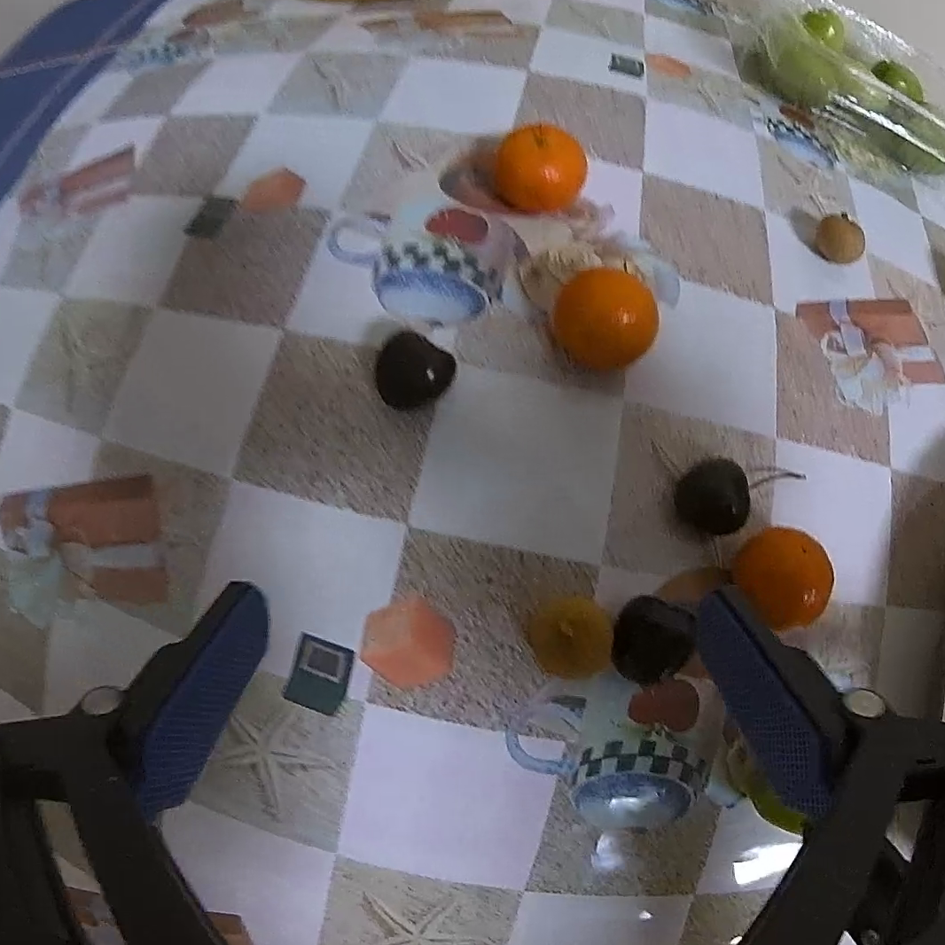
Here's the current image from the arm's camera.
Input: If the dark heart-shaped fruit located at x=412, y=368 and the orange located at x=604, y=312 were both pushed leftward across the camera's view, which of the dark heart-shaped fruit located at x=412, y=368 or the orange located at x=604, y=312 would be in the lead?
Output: The dark heart-shaped fruit
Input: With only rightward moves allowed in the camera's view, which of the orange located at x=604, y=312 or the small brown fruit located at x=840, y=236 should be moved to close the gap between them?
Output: The orange
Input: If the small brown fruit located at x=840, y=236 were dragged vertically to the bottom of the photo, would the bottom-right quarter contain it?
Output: Yes
